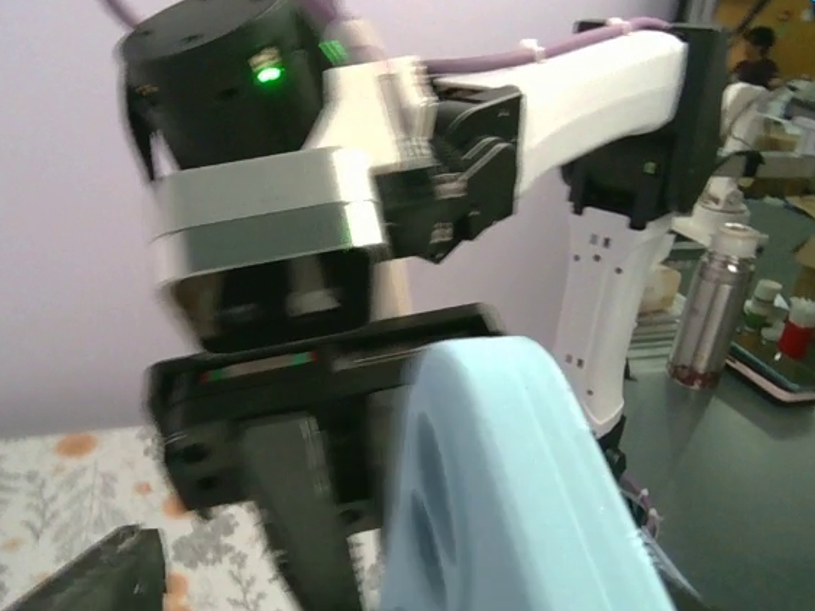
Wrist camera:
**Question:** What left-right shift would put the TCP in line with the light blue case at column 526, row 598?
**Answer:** Something like 1.8 cm to the right.

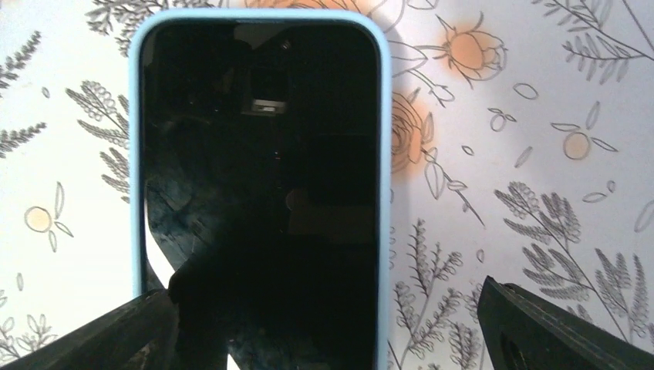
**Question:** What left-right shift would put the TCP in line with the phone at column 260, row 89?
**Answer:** Something like 2.3 cm to the left.

